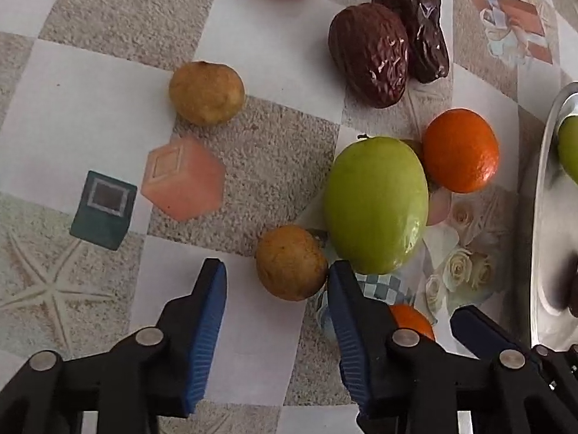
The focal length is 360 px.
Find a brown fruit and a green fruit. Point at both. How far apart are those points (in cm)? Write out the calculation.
Brown fruit: pixel (366, 41), depth ≈ 13.1 cm
Green fruit: pixel (376, 187), depth ≈ 11.8 cm
Offset across the image ≈ 5.6 cm
Depth offset = 13.1 - 11.8 = 1.3 cm
Total distance = √(offset across the image² + depth offset²) = √(5.6² + 1.3²) = 5.7 cm
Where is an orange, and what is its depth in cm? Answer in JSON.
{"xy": [458, 145], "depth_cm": 14.0}
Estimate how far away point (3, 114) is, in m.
0.11
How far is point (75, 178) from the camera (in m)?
0.12
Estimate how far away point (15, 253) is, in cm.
10.7
